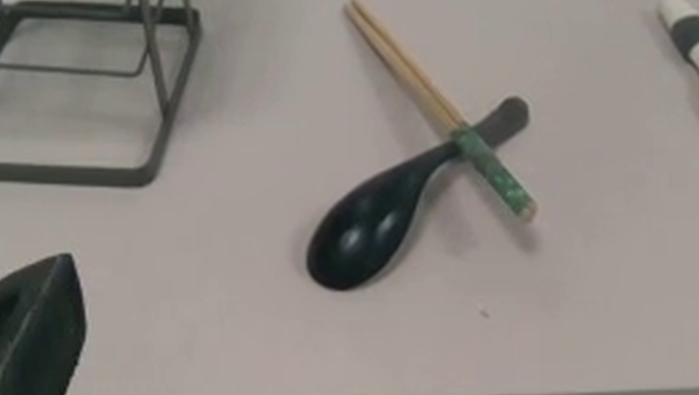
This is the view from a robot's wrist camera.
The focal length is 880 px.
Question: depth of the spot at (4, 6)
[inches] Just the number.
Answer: 20.5

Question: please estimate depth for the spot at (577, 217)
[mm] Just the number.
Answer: 416

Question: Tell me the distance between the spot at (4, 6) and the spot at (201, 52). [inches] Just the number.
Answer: 4.6

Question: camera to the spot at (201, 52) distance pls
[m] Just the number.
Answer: 0.516

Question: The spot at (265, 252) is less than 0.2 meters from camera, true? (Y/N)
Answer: N

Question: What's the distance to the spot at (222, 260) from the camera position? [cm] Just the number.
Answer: 38.4

